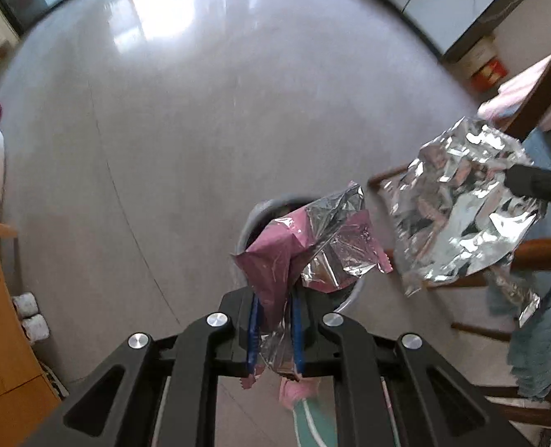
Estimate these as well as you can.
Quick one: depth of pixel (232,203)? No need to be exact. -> about 66 centimeters
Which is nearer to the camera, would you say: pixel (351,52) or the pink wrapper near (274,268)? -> the pink wrapper near (274,268)
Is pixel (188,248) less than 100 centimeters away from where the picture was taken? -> yes
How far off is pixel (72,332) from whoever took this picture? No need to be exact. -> about 54 centimeters
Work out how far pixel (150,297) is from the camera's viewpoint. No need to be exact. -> about 60 centimeters
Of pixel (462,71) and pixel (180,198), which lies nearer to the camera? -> pixel (180,198)
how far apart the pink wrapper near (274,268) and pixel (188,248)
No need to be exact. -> about 58 centimeters
